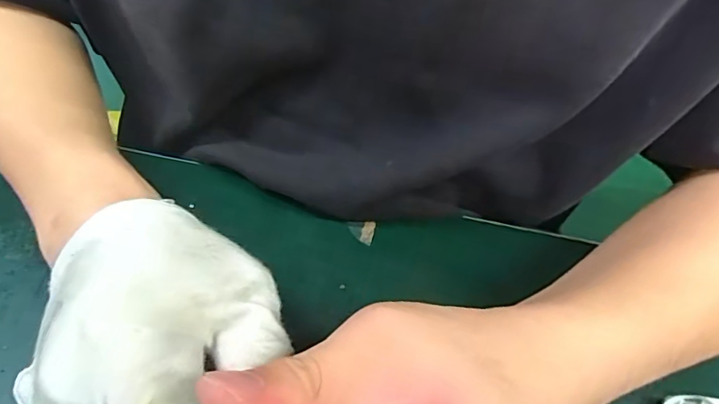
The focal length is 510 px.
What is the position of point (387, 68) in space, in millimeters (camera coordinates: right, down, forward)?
(10, -60, 240)

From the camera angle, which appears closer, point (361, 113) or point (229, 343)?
point (229, 343)

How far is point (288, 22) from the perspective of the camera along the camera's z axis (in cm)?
23.0

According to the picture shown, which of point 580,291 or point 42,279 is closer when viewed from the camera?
point 580,291

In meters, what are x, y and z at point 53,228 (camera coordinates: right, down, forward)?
(-0.127, 0.011, 0.190)

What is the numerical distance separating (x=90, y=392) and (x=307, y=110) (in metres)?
0.179

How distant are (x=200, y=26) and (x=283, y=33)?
38 mm

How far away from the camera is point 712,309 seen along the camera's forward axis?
8.22 inches

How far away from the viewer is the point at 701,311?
8.10 inches

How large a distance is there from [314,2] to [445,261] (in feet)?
0.499

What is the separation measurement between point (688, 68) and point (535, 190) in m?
0.083

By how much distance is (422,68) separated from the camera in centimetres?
23.4

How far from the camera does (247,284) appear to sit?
16.1 centimetres

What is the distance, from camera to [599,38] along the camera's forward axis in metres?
0.210

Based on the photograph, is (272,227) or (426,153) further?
(272,227)

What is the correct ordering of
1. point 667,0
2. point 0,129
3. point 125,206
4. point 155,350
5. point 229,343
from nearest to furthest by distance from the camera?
point 155,350 < point 229,343 < point 125,206 < point 667,0 < point 0,129

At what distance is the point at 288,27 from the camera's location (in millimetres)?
232

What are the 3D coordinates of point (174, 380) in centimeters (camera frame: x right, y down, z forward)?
(-5.0, 4.8, 12.7)

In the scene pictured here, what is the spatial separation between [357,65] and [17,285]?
206 millimetres

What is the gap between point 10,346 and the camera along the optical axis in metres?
0.216

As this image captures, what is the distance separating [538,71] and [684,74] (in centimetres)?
5.3

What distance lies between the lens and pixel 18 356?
8.45 inches

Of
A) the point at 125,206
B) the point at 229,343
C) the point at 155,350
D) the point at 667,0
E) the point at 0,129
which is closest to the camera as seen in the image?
the point at 155,350
